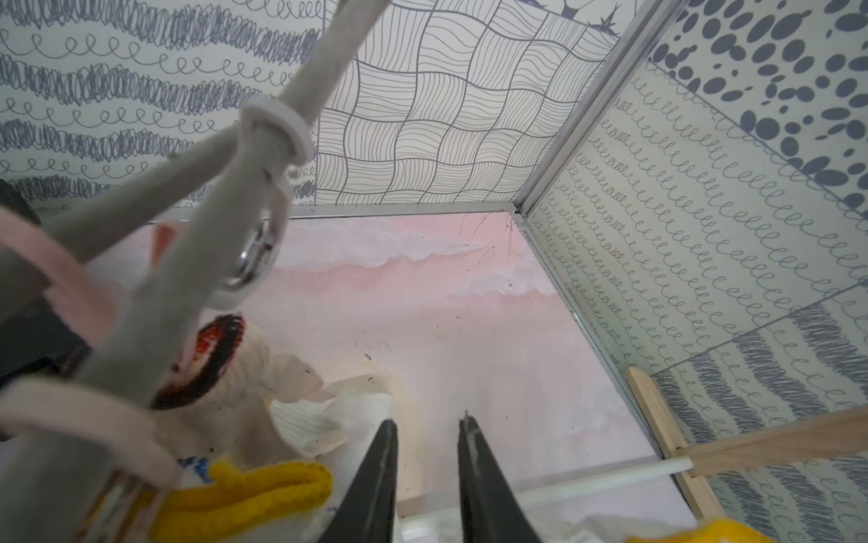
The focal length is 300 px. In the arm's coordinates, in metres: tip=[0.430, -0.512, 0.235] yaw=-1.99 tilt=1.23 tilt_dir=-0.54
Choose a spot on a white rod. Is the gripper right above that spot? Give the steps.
White rod: at (563, 485)
Spot straight below the gripper: (341, 510)
Offset right in the picture: about 0.219 m
Offset up in the picture: about 0.025 m
Picture right, in the arm's axes = (cos(yaw), sin(yaw)) = (cos(-1.99), sin(-1.99)) = (-0.407, -0.913)
Picture up, in the arm's axes = (-sin(yaw), cos(yaw)) = (0.913, -0.407)
Move = offset right * picture right + offset up * picture up = 0.219 * (-0.407, -0.913) + 0.025 * (0.913, -0.407) = (-0.066, -0.210) m
Goal = tip + move = (0.430, -0.512) + (-0.066, -0.210) = (0.364, -0.722) m
Distance to move = sqrt((-0.066)^2 + (-0.210)^2) = 0.220 m
Lined up (within 0.02 m)? 0.220 >= 0.02, so no
